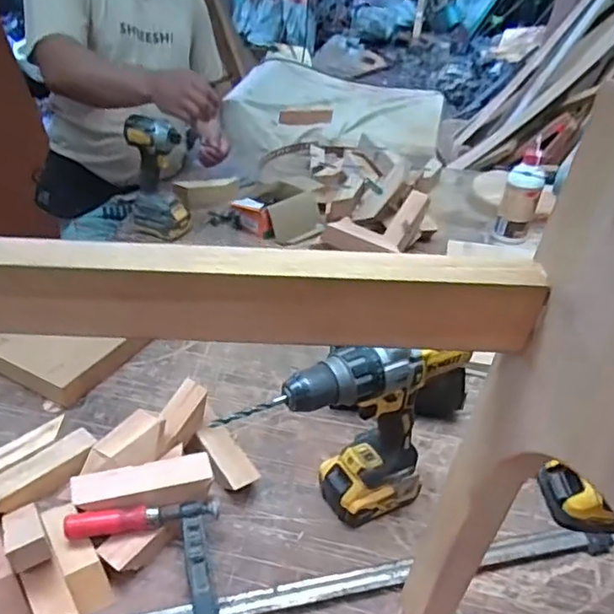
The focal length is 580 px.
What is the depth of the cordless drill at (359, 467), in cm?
65.9
